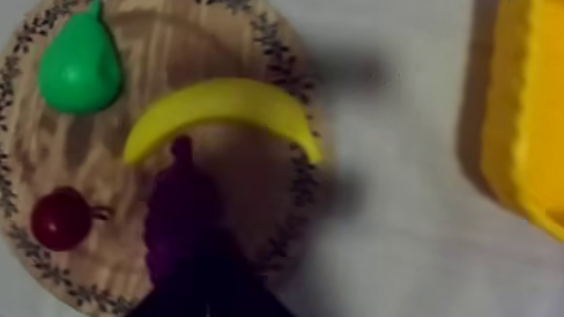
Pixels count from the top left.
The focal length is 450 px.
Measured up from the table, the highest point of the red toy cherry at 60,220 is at 0.046 meters.
